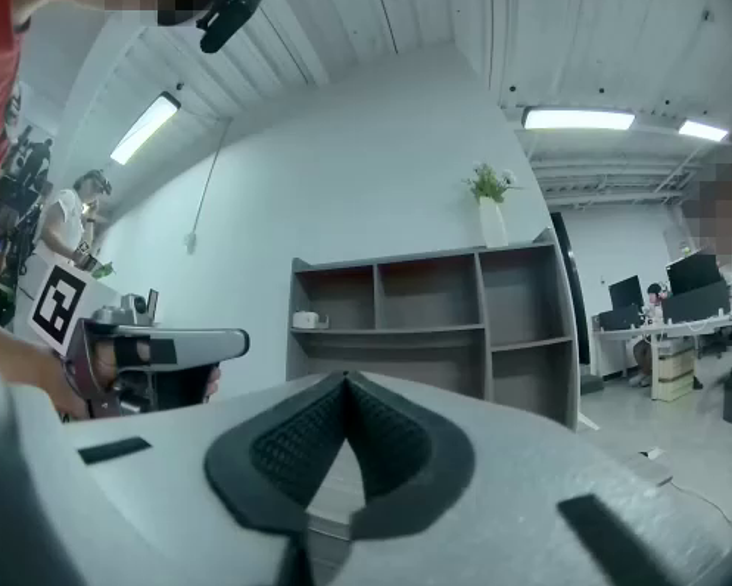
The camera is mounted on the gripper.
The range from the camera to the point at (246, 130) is 1343 mm.
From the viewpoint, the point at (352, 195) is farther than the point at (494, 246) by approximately 294 mm.
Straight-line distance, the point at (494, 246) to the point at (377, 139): 776 mm.
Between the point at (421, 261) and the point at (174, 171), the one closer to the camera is the point at (421, 261).
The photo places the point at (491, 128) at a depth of 800 mm.
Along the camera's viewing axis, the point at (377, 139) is 957 mm out.
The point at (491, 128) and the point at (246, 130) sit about 1730 mm from each other.
